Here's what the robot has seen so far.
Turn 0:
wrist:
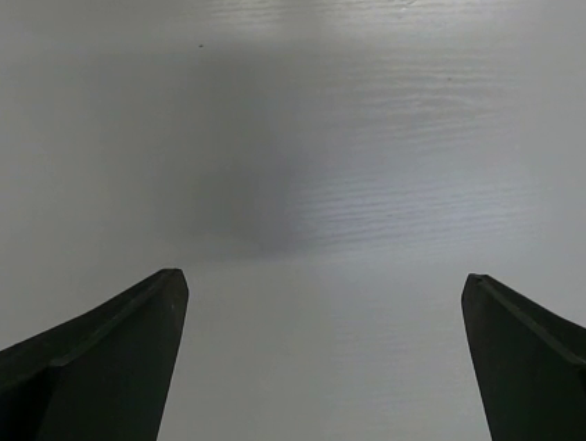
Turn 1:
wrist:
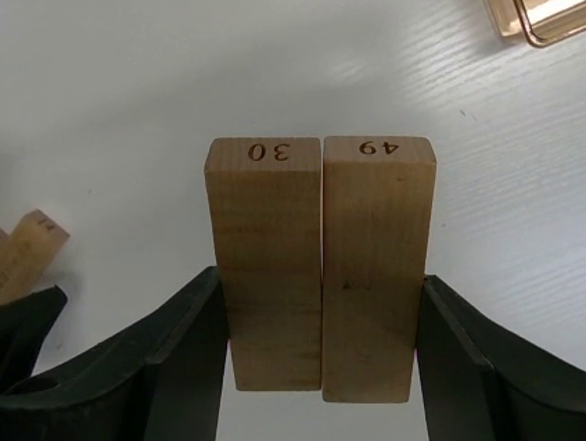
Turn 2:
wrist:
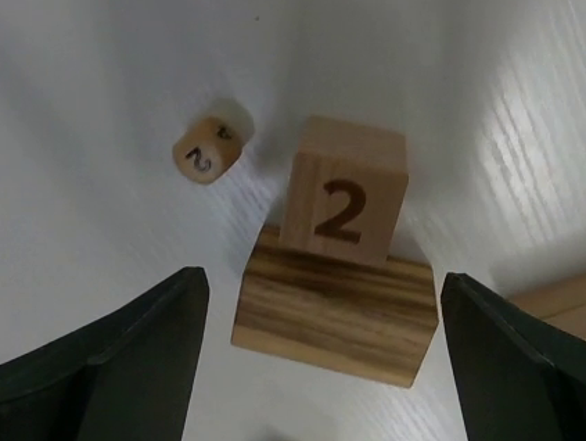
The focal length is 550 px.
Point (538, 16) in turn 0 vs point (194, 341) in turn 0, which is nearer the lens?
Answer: Point (538, 16) in turn 0.
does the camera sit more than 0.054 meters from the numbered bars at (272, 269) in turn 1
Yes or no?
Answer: Yes.
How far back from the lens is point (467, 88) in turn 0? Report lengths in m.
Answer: 0.257 meters.
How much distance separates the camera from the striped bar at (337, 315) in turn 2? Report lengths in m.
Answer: 0.163 meters.
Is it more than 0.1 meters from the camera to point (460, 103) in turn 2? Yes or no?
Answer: Yes.
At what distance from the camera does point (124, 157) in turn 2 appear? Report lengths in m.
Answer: 0.180 meters.
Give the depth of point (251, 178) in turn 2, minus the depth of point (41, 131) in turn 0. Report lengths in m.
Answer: -0.090 meters.
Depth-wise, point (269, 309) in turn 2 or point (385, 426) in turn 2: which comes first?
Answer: Point (269, 309) in turn 2.
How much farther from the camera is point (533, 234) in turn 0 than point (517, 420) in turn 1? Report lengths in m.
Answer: 0.223 meters.
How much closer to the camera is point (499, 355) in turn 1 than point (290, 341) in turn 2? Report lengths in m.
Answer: 0.085 meters.
